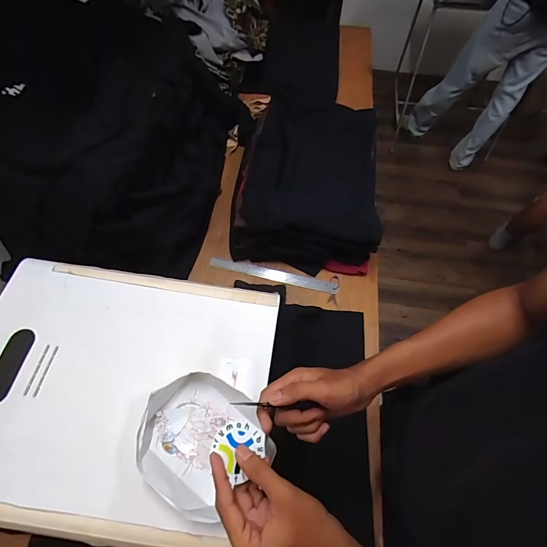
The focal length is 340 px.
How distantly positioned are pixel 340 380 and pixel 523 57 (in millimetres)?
2037

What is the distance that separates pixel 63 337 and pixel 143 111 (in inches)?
18.23

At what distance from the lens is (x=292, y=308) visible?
732 millimetres

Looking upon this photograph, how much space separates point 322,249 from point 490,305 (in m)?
0.422

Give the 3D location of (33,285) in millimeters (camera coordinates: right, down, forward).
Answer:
(-435, 23, 611)

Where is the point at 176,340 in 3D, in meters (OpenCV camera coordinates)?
(-0.167, 0.116, 0.577)

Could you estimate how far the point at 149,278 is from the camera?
0.645 metres

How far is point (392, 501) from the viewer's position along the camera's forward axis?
0.475m

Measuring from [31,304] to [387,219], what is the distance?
1.708m

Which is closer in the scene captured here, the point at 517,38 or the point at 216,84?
the point at 216,84

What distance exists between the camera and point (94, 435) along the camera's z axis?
51.3 cm

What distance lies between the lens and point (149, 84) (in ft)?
2.356

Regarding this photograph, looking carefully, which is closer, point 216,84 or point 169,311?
point 169,311

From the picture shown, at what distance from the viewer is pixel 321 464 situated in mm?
649

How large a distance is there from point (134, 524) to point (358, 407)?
1.134ft

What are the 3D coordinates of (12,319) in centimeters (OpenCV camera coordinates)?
(-45.3, 8.1, 58.4)

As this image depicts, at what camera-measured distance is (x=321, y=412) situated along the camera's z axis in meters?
0.396

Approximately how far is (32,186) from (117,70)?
0.975ft

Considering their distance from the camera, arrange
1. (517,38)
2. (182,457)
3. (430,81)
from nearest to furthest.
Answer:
1. (182,457)
2. (517,38)
3. (430,81)

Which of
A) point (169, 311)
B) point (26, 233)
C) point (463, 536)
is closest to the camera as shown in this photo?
point (463, 536)

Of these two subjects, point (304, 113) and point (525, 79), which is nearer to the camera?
point (304, 113)

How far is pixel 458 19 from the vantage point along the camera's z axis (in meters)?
1.836

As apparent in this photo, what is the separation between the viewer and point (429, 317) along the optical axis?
5.238ft
